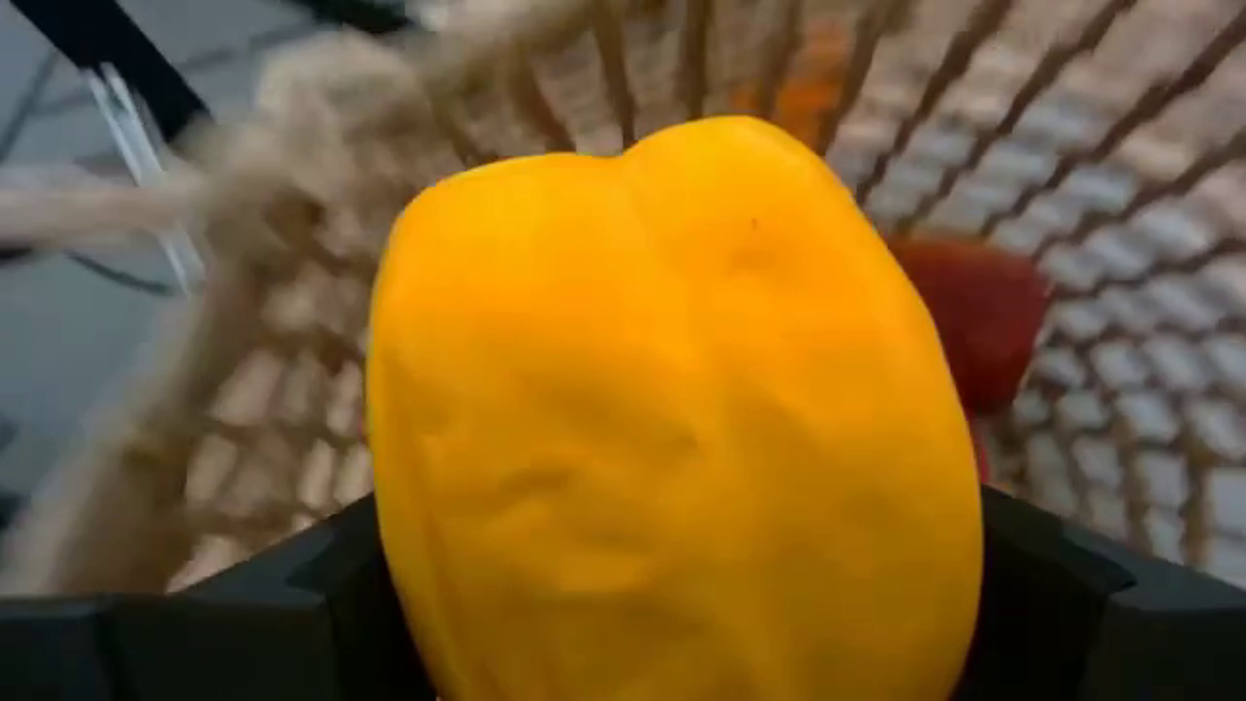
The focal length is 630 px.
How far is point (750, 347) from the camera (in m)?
0.064
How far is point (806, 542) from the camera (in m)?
0.061
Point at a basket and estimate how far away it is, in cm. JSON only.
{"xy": [1015, 133], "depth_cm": 19.6}
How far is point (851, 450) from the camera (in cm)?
6.2
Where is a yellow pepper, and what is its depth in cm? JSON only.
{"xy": [676, 485], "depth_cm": 6.1}
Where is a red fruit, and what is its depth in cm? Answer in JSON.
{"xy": [980, 285], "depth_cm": 23.3}
